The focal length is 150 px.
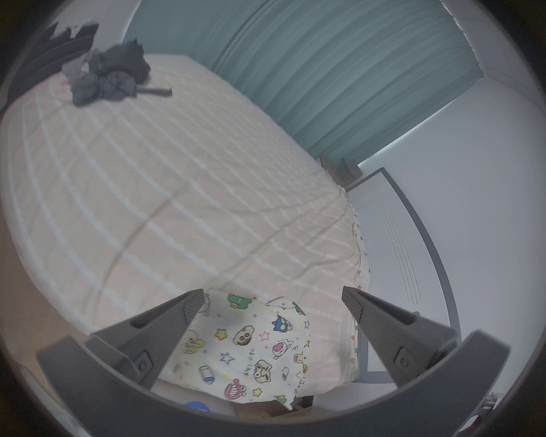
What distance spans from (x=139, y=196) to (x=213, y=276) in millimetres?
244

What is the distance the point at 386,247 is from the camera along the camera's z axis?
0.734 meters

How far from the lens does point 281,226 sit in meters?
0.510

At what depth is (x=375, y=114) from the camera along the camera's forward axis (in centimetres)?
105.9

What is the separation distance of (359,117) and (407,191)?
86.3cm

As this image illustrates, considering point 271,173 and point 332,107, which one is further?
point 332,107

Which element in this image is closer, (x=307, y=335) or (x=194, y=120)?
(x=307, y=335)

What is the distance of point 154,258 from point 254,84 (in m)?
1.577

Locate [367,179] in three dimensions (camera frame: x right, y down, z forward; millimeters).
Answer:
(884, -357, 1202)

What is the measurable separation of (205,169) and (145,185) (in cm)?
17.8

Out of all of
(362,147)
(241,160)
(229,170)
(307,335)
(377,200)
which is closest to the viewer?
(307,335)

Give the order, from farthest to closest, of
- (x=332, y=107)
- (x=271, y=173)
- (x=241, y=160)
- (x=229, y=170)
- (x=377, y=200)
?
(x=332, y=107)
(x=377, y=200)
(x=271, y=173)
(x=241, y=160)
(x=229, y=170)

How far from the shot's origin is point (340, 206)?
0.780m

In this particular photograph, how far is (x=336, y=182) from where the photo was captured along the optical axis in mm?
1379

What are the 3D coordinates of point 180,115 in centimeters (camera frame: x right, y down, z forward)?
(-35.0, -39.2, 43.3)

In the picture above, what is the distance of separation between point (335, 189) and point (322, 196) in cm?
17.0

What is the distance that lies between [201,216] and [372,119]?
1.696 m

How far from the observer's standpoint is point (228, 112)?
0.667m

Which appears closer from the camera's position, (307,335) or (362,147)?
(307,335)

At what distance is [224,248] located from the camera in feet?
1.134

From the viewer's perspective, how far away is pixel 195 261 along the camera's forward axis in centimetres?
28.7

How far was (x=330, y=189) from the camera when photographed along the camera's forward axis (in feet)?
2.786

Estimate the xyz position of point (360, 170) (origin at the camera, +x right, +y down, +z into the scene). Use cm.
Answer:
(89.6, -48.6, 132.6)
